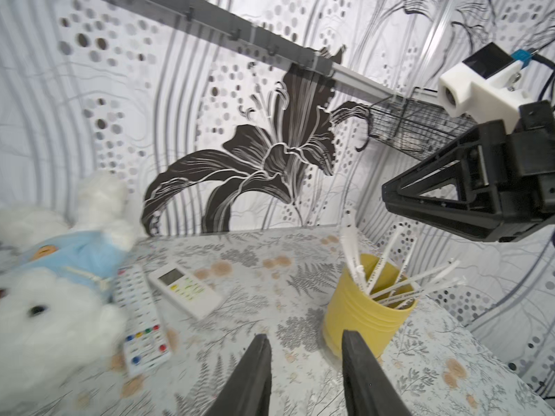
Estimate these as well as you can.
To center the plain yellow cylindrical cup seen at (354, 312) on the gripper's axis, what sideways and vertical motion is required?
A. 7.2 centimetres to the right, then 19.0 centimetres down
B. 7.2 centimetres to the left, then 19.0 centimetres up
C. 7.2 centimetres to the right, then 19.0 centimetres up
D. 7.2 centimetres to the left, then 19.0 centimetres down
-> A
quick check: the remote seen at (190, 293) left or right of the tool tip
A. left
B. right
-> A
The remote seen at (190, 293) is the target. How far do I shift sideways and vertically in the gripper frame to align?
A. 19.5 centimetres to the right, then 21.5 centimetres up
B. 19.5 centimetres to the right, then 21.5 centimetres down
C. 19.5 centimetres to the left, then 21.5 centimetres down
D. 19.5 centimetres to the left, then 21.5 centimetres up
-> C
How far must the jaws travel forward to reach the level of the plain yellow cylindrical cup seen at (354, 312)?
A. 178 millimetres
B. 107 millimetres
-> A
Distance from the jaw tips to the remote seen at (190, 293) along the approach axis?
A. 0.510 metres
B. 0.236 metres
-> B
